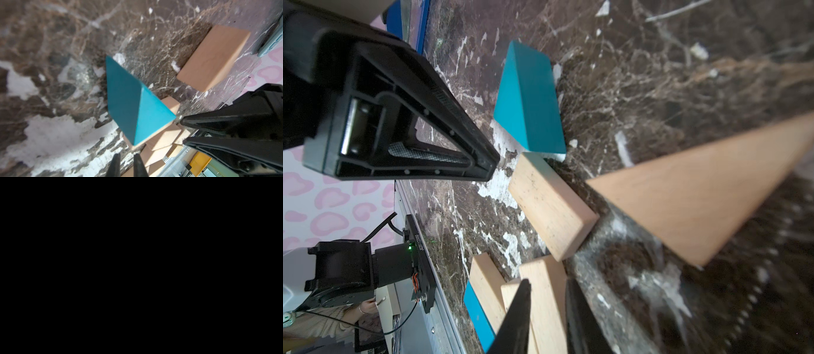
The surface at (256, 9) is farther from the camera than the blue triangle near (132, 103) by 130 mm.
In camera coordinates, the surface at (251, 6) has a depth of 169 mm.
The surface at (266, 56) sits 567 mm from the camera.
Relative to the camera, the surface at (145, 2) sits at a depth of 65 mm.
The distance between the lens and the surface at (182, 99) is 173 mm.
